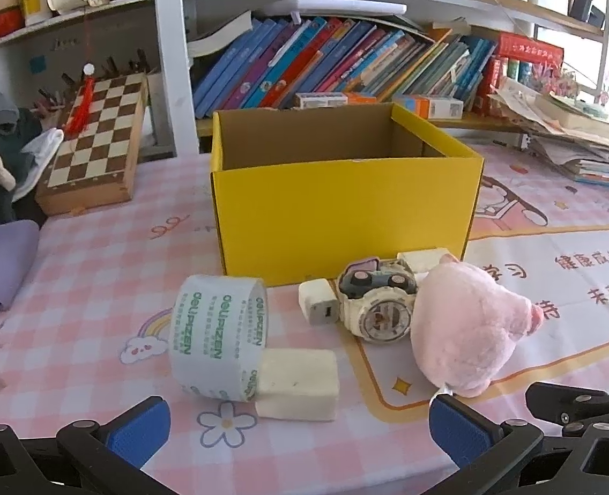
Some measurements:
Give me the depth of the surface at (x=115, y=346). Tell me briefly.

Its depth is about 30.4 cm.

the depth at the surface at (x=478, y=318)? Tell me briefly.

It's roughly 22.1 cm from the lens.

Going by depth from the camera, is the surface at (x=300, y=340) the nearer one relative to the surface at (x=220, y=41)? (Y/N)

Y

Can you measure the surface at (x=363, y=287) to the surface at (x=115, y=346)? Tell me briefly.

They're about 21.2 cm apart.

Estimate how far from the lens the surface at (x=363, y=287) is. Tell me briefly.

Somewhere near 31.1 cm.

